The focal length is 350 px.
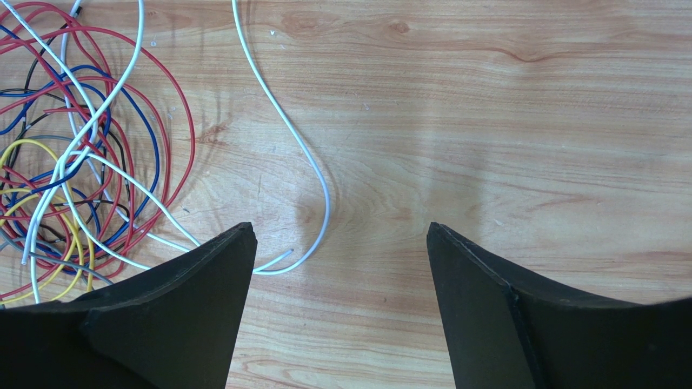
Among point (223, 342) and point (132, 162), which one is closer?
point (223, 342)

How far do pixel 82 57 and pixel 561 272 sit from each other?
11.04 inches

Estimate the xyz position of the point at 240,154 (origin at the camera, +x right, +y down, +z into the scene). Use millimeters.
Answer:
(-54, -21, 187)

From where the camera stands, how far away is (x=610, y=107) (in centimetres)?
15.3

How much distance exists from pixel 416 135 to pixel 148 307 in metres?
0.14

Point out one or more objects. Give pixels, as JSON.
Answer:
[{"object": "limp white cable", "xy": [314, 165]}]

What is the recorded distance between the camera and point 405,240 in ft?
0.57

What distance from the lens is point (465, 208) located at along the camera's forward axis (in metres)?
0.17

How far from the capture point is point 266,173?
18.5 cm

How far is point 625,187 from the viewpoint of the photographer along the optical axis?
0.507ft

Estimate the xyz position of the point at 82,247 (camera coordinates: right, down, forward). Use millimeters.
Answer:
(-147, 31, 196)

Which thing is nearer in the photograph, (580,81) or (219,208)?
(580,81)

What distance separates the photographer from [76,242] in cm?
19.6

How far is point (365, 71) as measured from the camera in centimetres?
17.1

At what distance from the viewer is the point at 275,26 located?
0.18 meters

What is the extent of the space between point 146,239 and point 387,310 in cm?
14.4

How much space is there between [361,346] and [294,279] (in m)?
0.05

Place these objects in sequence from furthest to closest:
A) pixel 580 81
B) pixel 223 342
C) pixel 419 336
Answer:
pixel 419 336
pixel 580 81
pixel 223 342
